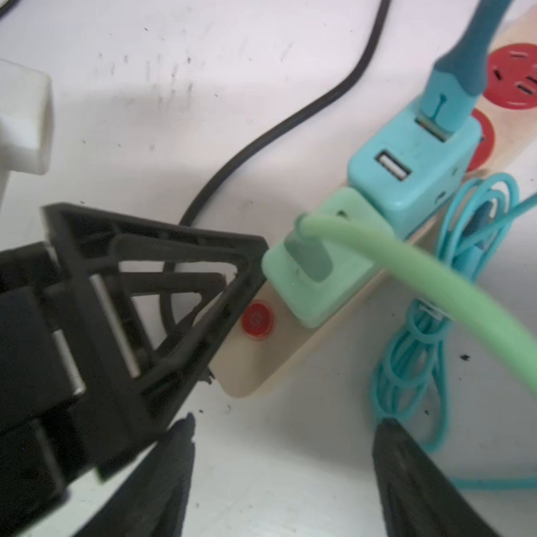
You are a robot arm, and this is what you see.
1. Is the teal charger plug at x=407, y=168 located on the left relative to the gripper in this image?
No.
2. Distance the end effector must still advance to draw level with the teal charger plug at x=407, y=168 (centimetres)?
Looks like 3.8 centimetres.
